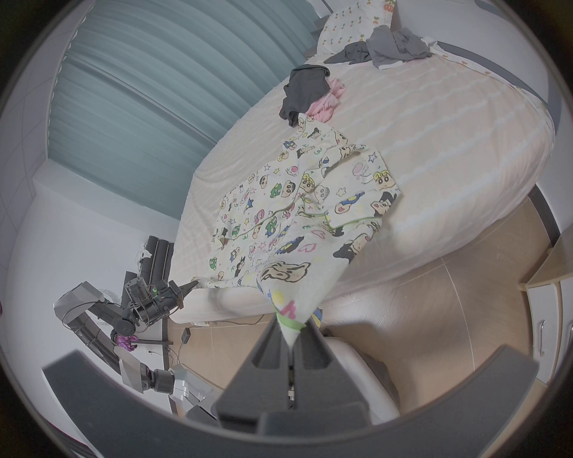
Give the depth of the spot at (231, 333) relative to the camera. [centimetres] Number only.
94.7

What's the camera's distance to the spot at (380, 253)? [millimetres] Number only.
246

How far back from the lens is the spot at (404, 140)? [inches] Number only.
9.8

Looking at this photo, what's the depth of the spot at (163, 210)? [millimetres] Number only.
2161

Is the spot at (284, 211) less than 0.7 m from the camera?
Yes

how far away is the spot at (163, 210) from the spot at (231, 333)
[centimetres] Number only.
231.7

